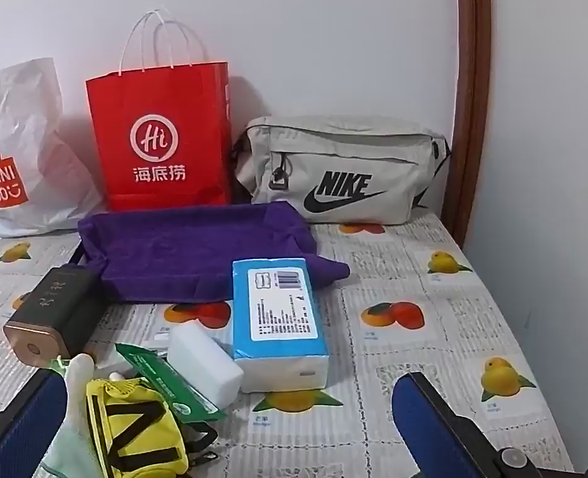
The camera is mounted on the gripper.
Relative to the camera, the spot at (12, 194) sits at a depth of 53.5 centimeters.
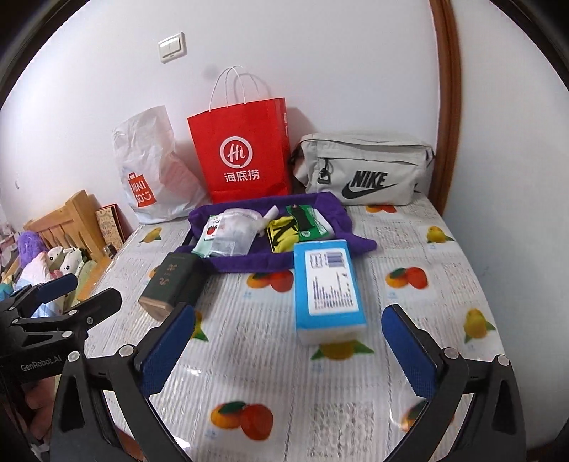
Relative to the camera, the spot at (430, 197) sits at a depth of 64.8 centimeters.
